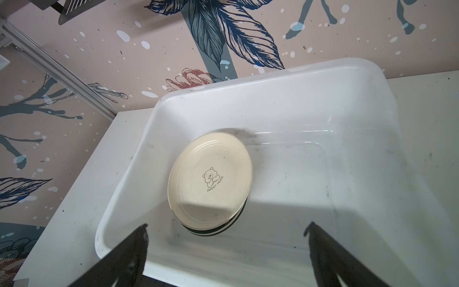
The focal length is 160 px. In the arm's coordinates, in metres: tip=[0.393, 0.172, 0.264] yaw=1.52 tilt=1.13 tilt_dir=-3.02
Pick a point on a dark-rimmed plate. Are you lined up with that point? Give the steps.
Dark-rimmed plate: pixel (215, 231)
Where the gripper would land if lowered vertically: (275, 254)
Offset right in the picture ≈ -0.101 m
Offset up in the picture ≈ 0.037 m
Picture right, in the arm's axes = (cos(yaw), sin(yaw)) = (cos(1.52), sin(1.52)) = (0.051, 0.999)
Picture up, in the arm's axes = (-sin(yaw), cos(yaw)) = (-0.999, 0.051)
Move = offset right × picture right + offset up × picture up = -0.101 × (0.051, 0.999) + 0.037 × (-0.999, 0.051) = (-0.042, -0.099) m
Target = tip + move = (0.393, 0.172) + (-0.042, -0.099) = (0.351, 0.073) m
Distance to move = √((-0.042)² + (-0.099)²) = 0.108 m
Lined up (within 0.02 m)? 0.108 ≥ 0.02, so no
